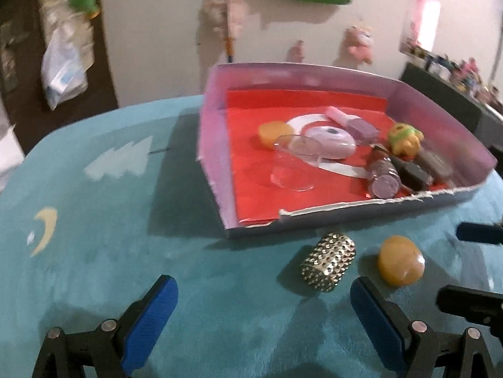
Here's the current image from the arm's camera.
Splitting the image down the middle and listing items per half, on which half's list, left or right, does the silver perforated cylinder at column 328, row 268 appear?
Right
Using clock directions with 12 straight ahead, is the silver perforated cylinder at column 328, row 268 nearer 3 o'clock or 9 o'clock for someone behind the camera facing the same way?
3 o'clock
Should the operator aim the camera further left or right to push the teal plush cloth at column 120, row 239 out of the frame sooner?
Right
